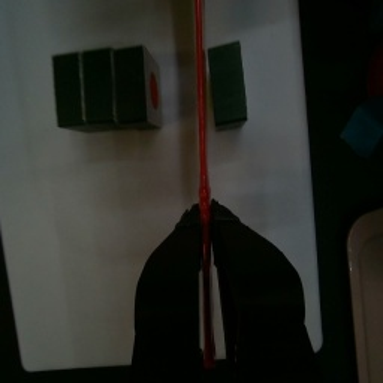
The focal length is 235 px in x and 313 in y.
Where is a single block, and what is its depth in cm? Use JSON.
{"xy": [227, 83], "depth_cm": 14.7}
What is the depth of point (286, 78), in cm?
18.5
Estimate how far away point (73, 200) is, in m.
0.218
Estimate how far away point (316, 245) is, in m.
0.191
